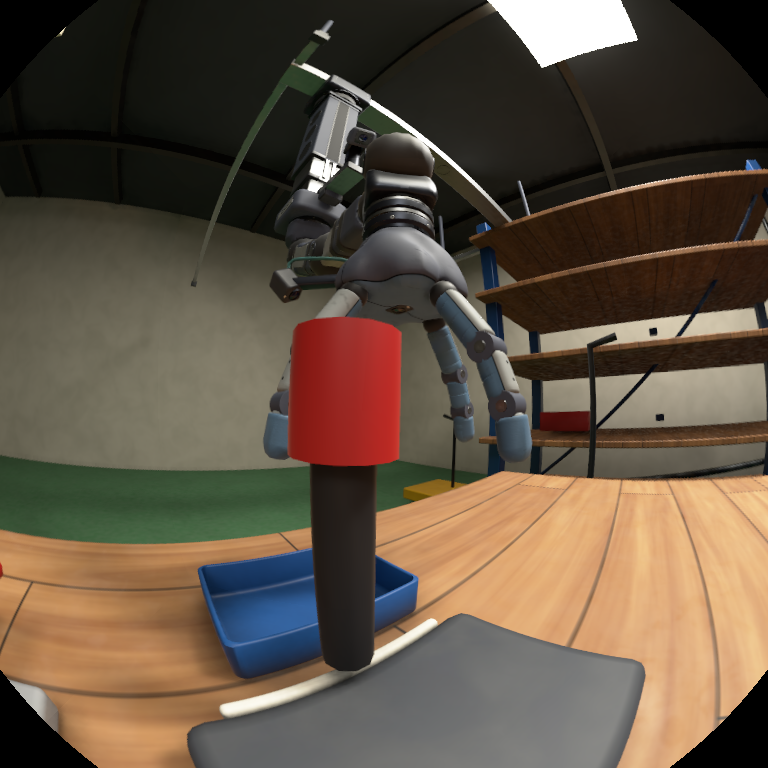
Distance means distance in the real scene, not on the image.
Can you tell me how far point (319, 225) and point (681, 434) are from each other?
2157mm

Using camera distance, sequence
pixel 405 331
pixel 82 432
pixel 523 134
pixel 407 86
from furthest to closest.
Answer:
1. pixel 405 331
2. pixel 82 432
3. pixel 523 134
4. pixel 407 86

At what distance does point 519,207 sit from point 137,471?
699.2 cm

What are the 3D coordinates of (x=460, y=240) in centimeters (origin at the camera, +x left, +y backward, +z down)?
(-143.1, -481.1, -268.5)

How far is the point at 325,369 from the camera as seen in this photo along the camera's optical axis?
0.249 ft

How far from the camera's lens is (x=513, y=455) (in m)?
0.129

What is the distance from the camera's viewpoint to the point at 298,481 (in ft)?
12.524

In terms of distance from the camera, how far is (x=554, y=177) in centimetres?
278.2

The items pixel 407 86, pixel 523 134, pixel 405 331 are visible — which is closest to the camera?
pixel 407 86

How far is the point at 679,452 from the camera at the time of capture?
220.2 cm

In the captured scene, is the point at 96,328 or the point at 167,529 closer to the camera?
the point at 167,529

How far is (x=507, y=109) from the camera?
6.231ft

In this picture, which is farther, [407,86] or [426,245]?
[407,86]

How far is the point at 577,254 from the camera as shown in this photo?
1.909 m

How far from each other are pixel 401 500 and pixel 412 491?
0.884 ft

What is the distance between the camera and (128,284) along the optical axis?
2999mm

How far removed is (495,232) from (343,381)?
2261 millimetres

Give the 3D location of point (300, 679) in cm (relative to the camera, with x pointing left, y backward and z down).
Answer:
(4.9, -10.0, 17.4)

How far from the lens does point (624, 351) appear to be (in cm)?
120.6

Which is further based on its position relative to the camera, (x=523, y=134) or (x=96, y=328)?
(x=96, y=328)

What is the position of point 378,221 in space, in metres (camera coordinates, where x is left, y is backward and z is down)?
(0.004, -0.193, -0.122)

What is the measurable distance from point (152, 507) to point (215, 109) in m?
4.253

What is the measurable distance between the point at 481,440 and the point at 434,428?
3.592 meters
